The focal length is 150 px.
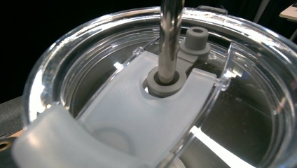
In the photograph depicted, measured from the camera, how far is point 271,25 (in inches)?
61.85

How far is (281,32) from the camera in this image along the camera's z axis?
5.131 feet

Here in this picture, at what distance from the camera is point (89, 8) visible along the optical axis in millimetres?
1181

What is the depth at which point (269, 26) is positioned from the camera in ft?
5.197
